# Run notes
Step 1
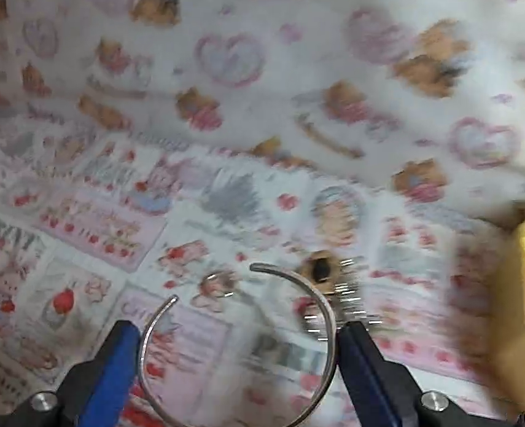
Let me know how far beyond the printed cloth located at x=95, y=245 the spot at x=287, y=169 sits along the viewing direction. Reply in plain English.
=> My estimate is 35mm.
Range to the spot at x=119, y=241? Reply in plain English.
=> About 179mm from the camera.
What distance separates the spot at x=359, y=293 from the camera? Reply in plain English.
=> Looks like 165mm.
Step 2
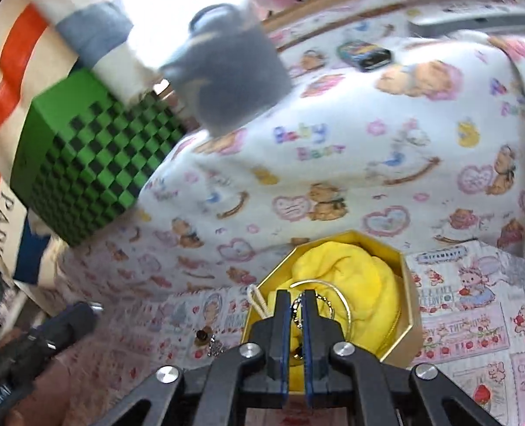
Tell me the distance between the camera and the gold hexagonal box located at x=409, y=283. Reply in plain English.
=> I'd estimate 135mm.
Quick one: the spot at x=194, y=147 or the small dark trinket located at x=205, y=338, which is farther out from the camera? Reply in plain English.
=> The small dark trinket located at x=205, y=338 is the farther one.
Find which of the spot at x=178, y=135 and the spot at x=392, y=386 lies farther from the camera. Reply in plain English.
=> That's the spot at x=178, y=135.
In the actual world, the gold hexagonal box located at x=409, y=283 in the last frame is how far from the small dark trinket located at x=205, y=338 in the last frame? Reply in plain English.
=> approx 205mm
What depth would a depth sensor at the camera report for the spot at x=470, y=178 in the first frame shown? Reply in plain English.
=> That's 178mm.
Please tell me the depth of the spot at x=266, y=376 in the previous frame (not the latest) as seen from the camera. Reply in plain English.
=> Maybe 141mm.
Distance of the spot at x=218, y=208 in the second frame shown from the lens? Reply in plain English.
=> 213mm.
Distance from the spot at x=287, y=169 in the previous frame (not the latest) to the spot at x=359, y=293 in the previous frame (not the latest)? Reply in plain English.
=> About 82mm, straight-line.
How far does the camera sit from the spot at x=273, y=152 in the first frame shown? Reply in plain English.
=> 219mm.
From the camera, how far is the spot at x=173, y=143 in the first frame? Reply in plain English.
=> About 225mm from the camera.
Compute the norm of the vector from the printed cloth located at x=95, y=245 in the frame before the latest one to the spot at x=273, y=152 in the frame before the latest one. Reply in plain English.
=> My estimate is 113mm.
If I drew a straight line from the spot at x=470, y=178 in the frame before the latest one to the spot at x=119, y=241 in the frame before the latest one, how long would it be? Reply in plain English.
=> approx 186mm
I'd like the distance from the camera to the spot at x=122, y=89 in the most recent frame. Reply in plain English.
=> 197mm.
